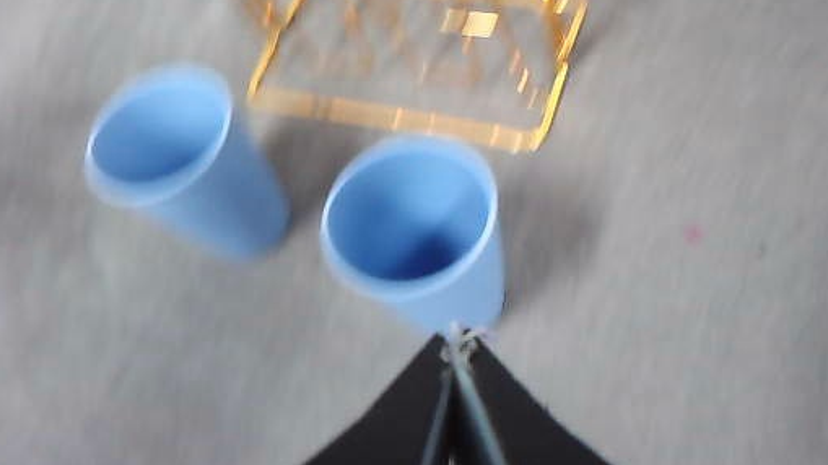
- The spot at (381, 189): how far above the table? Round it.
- It's 7cm up.
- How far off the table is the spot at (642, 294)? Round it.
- It's 0cm up.
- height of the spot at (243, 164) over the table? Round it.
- Its height is 7cm.
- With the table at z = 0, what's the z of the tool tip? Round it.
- The drop is 26cm.
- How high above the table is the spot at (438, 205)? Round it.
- Its height is 5cm.
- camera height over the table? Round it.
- The camera is at 39cm.
